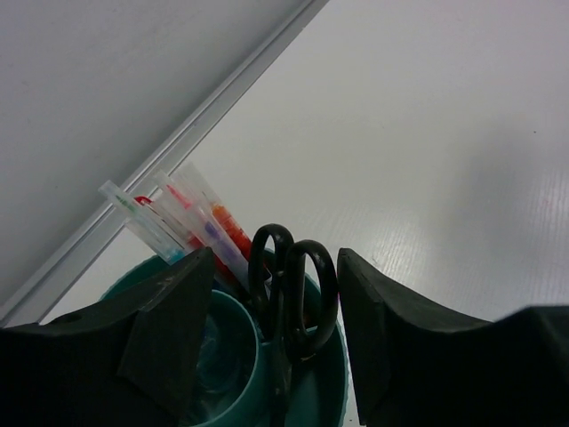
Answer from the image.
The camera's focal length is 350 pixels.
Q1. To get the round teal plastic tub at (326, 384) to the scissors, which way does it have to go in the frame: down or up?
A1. up

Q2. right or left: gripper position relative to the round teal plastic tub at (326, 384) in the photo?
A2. left

